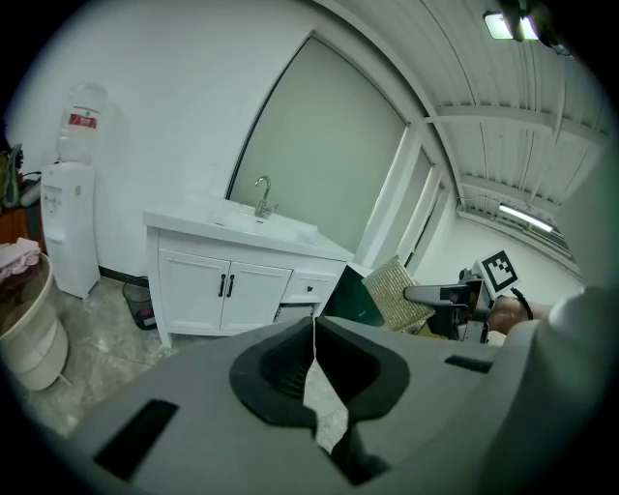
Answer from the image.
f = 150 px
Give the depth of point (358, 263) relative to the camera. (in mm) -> I'd say 1901 millimeters.
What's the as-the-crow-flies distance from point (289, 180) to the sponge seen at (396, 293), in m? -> I'd say 1.189 meters.
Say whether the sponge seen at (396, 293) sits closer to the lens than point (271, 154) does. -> Yes.
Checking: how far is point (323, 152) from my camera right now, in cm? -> The depth is 120.1 centimeters.
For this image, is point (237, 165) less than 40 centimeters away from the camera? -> No.
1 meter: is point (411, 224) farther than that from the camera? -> Yes.
